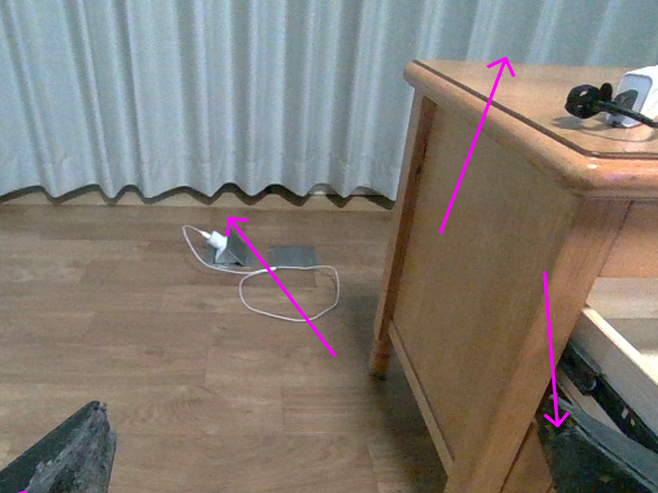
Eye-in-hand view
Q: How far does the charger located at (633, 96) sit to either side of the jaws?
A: 0.257 m to the right
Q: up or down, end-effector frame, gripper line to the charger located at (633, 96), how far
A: 0.022 m up
